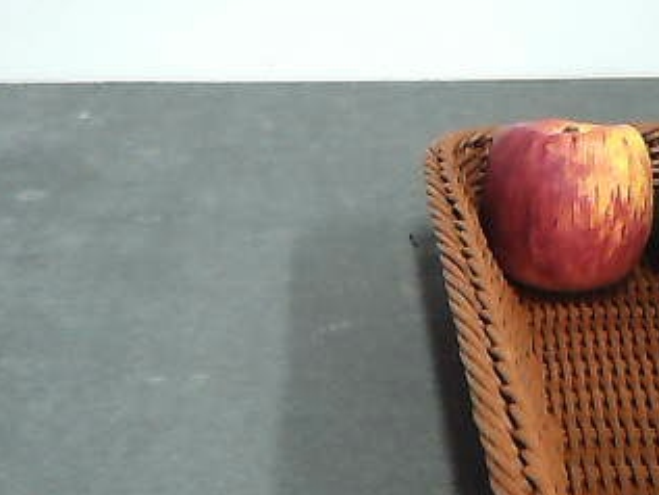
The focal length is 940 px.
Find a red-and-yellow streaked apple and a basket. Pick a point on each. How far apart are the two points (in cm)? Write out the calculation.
Red-and-yellow streaked apple: pixel (568, 186), depth ≈ 36.7 cm
Basket: pixel (597, 389), depth ≈ 34.7 cm
Offset in the image plane ≈ 7.9 cm
Depth offset = 36.7 − 34.7 = 2.0 cm
Straight-line distance = √(offset in the image plane² + depth offset²) = √(7.9² + 2.0²) = 8.1 cm
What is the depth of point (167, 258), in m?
0.46
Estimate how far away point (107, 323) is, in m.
0.41
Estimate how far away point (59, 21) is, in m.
0.67
